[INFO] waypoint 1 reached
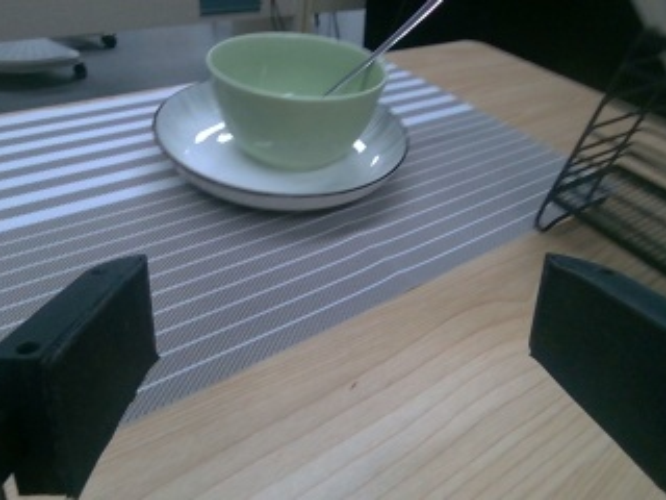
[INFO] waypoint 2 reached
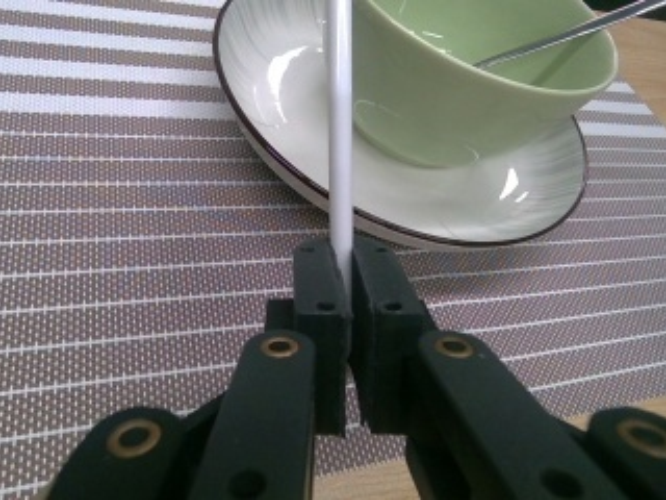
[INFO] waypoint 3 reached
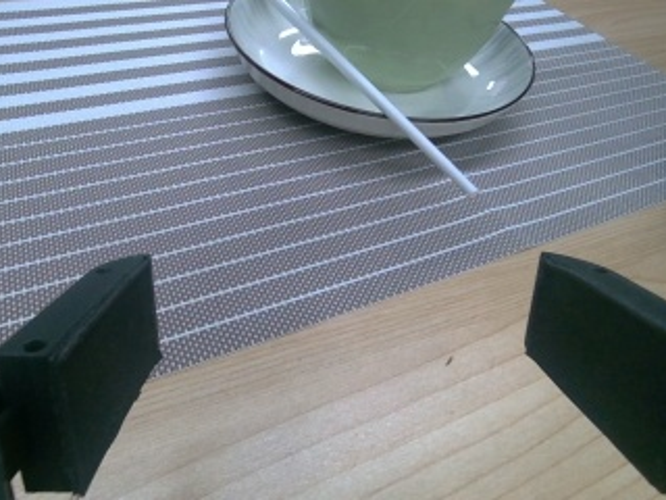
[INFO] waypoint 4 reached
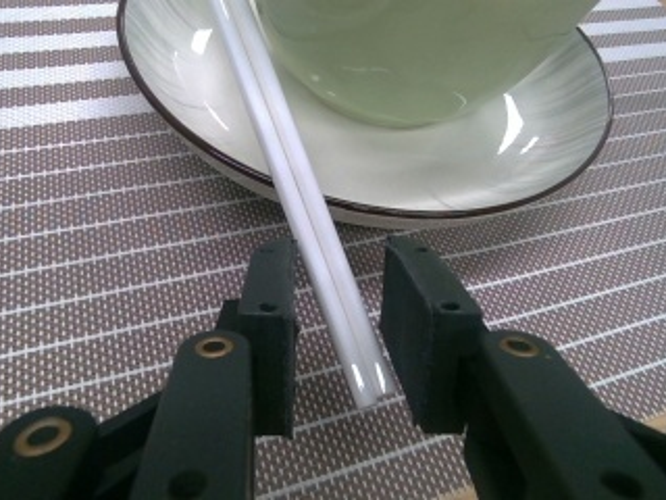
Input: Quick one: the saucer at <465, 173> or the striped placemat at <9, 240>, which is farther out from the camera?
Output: the saucer
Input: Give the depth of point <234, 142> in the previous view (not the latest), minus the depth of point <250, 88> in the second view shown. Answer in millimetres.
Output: 30mm
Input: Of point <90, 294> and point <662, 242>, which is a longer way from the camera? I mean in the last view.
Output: point <662, 242>
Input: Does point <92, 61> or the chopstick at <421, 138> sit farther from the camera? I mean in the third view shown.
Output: point <92, 61>
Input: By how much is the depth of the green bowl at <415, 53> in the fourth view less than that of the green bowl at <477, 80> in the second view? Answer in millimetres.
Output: 22mm
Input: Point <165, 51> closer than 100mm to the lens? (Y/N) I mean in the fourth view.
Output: N
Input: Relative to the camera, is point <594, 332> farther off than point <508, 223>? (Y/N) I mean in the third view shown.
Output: N
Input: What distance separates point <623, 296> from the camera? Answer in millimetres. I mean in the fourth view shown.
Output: 160mm
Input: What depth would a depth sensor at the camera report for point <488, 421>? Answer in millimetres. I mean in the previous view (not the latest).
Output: 159mm
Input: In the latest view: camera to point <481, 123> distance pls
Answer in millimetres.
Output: 184mm
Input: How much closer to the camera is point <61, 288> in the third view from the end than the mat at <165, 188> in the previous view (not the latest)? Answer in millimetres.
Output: 63mm
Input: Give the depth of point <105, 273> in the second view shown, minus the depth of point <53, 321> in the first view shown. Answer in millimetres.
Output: 83mm
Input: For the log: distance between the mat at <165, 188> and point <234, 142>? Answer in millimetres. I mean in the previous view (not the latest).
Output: 47mm
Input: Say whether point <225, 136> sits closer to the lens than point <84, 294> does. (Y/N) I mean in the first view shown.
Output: N
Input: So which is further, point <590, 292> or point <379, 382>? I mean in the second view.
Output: point <590, 292>
